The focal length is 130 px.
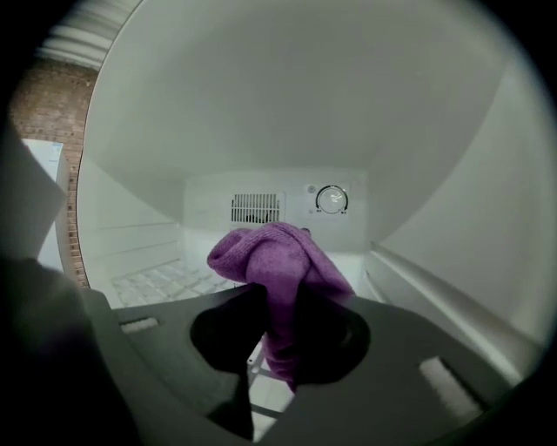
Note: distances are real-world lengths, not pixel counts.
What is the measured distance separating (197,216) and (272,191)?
0.166 meters

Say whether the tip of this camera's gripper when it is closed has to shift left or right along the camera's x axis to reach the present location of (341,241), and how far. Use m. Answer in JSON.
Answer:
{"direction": "right", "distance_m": 0.088}

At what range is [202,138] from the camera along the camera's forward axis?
0.316ft

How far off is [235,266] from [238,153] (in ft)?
0.388

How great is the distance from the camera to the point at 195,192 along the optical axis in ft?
0.756

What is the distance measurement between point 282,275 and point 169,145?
162 millimetres

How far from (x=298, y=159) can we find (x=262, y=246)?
0.105m

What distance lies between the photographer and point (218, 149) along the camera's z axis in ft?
0.402

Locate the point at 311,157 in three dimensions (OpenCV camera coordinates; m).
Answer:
(0.033, -0.068, 0.132)

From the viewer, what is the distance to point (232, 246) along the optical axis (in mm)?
102

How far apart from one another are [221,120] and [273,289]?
0.412 feet

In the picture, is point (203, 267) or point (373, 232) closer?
point (373, 232)

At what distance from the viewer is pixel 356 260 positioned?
16.2cm

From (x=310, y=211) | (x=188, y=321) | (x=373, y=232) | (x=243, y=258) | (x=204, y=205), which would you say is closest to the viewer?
(x=188, y=321)

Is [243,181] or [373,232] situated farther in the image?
[243,181]

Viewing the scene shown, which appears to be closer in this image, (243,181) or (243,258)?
(243,258)

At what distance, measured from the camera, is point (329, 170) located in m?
0.158

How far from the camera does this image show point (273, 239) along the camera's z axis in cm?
9.3

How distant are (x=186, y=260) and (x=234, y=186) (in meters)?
0.210

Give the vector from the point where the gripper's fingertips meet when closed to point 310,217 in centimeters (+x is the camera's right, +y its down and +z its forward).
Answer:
(4.7, -5.7, 6.8)

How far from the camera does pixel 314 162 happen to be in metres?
0.143

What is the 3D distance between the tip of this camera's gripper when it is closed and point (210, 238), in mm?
179

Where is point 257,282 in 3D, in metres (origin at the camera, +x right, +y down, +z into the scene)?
(-0.017, 0.045, 0.090)

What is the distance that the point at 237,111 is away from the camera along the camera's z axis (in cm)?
6.6

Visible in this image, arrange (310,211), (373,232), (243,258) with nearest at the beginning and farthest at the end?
1. (243,258)
2. (373,232)
3. (310,211)

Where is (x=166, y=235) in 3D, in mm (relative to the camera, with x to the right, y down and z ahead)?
(-230, 31, 214)

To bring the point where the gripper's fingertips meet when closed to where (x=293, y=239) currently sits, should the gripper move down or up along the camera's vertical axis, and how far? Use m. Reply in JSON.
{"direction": "up", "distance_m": 0.039}
